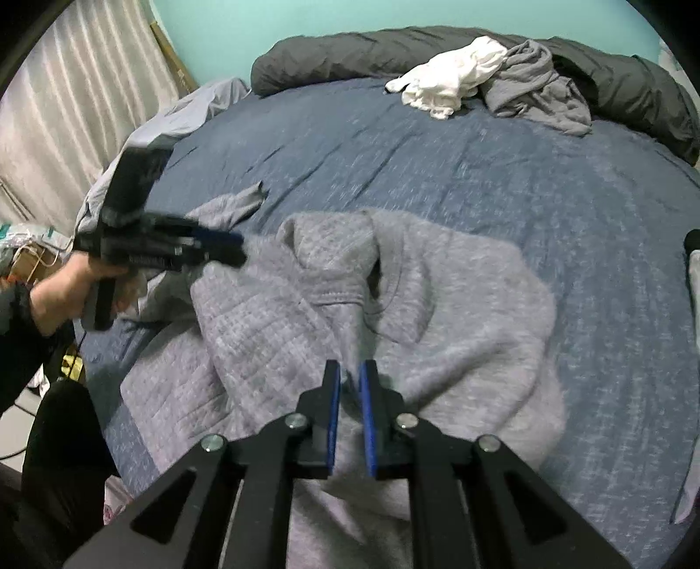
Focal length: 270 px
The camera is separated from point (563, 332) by 6.8 in.
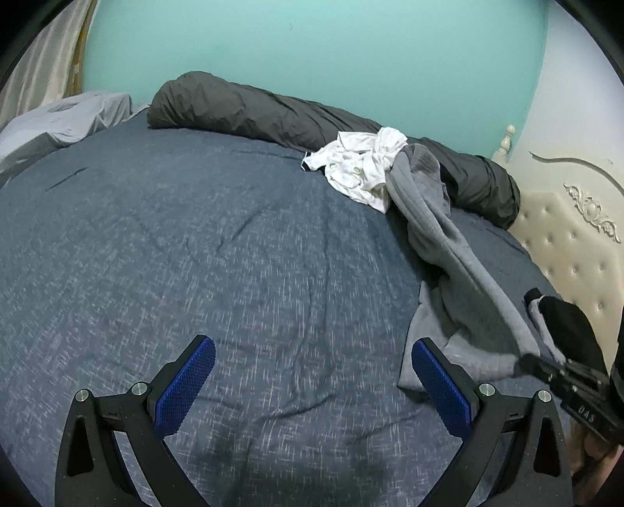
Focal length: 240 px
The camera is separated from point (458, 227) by 28.4 in.
